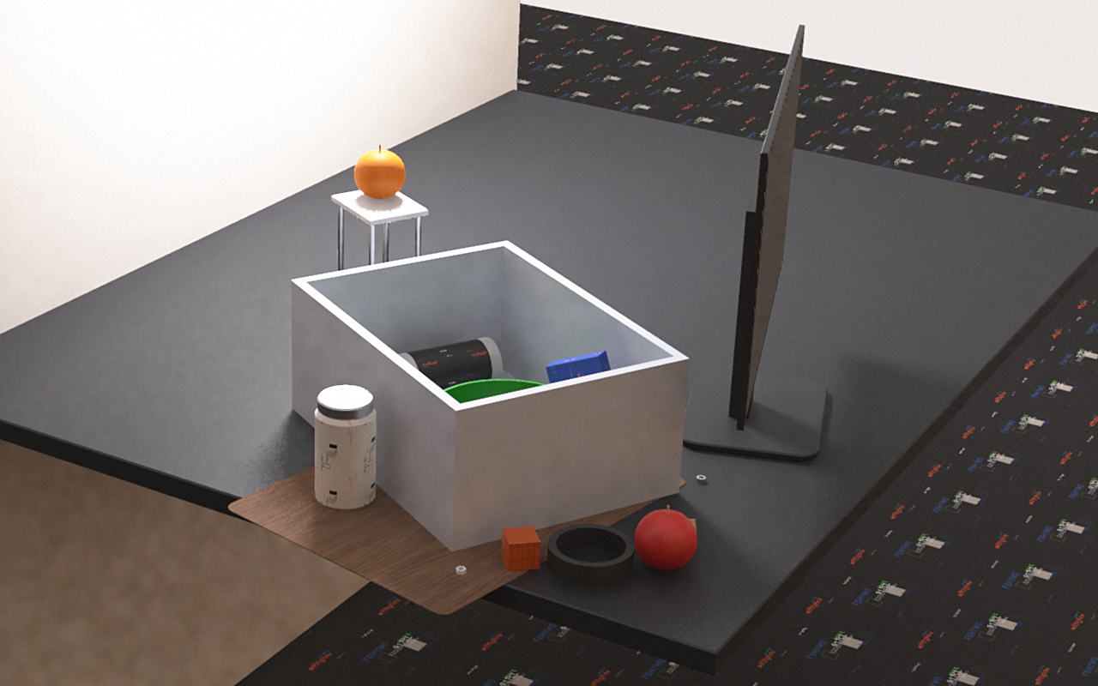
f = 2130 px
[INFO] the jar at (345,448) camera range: 235 cm
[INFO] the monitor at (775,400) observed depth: 268 cm
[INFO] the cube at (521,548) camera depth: 227 cm
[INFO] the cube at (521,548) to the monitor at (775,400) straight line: 54 cm
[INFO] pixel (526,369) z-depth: 269 cm
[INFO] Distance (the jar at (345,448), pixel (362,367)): 12 cm
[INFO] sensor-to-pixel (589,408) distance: 234 cm
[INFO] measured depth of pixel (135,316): 286 cm
